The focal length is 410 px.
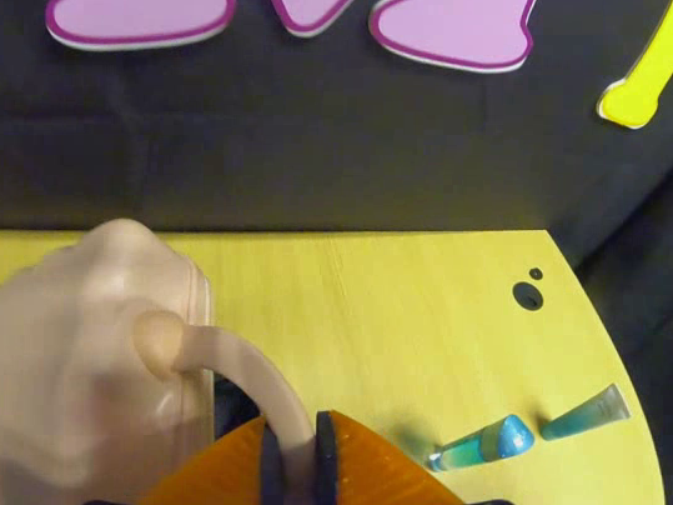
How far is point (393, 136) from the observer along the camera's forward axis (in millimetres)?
353

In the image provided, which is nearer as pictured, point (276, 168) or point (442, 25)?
point (442, 25)

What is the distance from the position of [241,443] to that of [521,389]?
0.465 m

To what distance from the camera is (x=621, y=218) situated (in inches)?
25.37

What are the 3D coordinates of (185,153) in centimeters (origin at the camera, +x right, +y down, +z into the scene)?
(-12.7, -9.5, 31.1)

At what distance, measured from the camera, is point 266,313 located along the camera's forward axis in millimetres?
459

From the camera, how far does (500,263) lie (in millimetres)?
606

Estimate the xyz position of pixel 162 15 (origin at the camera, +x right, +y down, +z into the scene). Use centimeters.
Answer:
(-10.3, -16.4, 18.6)

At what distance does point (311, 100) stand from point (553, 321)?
509 mm

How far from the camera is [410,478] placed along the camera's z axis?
0.089 m

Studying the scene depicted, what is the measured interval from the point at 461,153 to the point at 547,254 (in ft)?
1.234

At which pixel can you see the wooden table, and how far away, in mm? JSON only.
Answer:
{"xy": [380, 325], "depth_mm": 485}

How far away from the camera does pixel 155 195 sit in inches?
14.10

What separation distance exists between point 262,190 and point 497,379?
0.389 meters

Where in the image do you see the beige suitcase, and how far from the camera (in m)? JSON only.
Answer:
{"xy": [66, 400], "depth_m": 0.121}

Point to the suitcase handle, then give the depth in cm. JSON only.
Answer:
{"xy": [252, 374], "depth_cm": 12.8}

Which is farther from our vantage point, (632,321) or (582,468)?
(632,321)

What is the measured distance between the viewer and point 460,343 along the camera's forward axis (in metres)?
0.490

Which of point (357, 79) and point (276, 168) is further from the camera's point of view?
point (276, 168)

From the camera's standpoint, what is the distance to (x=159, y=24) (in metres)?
0.191
